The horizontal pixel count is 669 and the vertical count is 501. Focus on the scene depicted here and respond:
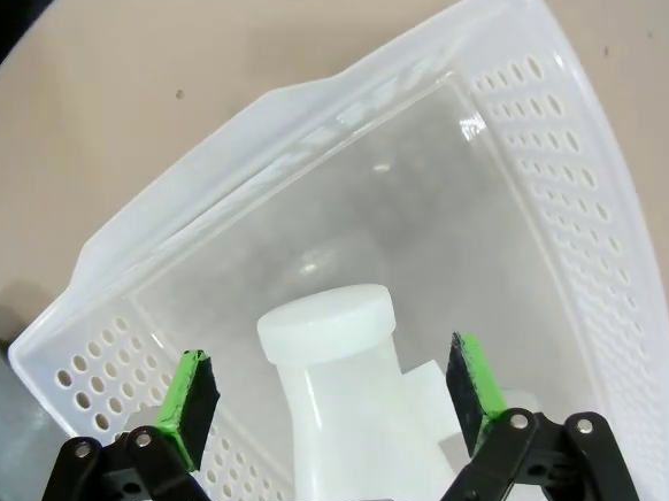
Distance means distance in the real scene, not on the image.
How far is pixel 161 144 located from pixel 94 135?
37mm

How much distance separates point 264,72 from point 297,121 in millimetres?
79

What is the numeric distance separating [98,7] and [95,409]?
183 mm

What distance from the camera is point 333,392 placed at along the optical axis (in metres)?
0.138

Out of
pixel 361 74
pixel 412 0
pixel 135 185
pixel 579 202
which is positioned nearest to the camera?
pixel 361 74

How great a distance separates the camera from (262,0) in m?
0.151

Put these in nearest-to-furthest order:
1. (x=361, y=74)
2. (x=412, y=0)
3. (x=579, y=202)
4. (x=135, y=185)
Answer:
(x=361, y=74)
(x=579, y=202)
(x=412, y=0)
(x=135, y=185)

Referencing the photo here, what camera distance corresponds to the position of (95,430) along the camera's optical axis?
0.139 metres

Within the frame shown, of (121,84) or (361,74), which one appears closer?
(361,74)

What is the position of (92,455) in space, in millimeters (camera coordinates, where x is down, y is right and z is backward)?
(50, -58, -80)

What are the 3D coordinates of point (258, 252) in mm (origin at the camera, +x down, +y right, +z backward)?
(1, -34, -181)

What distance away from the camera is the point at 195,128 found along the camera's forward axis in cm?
16.7

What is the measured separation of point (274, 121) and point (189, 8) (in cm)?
10.5

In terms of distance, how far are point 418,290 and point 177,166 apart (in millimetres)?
120

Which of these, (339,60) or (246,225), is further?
(246,225)

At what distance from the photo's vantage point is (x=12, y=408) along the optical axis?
217 millimetres

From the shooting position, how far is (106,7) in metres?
0.152

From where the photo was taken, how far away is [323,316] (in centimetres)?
13.8

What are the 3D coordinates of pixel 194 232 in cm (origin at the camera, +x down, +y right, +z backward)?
(-0.8, -6.2, -17.9)

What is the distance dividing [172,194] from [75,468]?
0.243 feet

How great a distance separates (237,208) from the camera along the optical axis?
0.576ft

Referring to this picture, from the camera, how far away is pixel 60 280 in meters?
0.190
